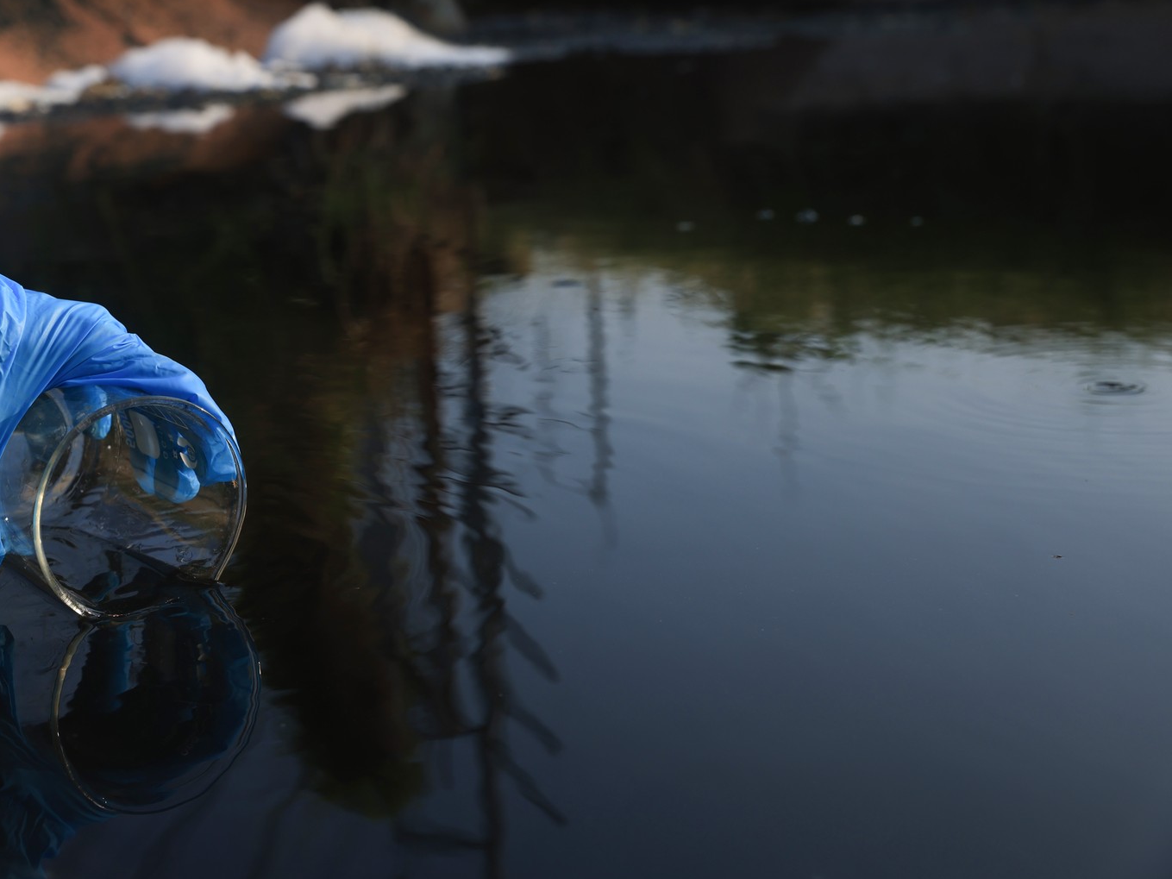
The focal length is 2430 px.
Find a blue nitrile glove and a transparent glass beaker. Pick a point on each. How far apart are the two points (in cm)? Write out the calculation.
Blue nitrile glove: pixel (5, 371), depth ≈ 99.1 cm
Transparent glass beaker: pixel (119, 495), depth ≈ 102.9 cm
Offset across the image ≈ 6.8 cm
Depth offset = 102.9 − 99.1 = 3.8 cm
Total distance = √(offset across the image² + depth offset²) = √(6.8² + 3.8²) = 7.8 cm
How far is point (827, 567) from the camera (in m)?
1.005
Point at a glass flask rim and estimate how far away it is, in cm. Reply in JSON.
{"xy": [79, 434], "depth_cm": 97.1}
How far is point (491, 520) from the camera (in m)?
1.065
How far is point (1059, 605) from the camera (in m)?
0.968
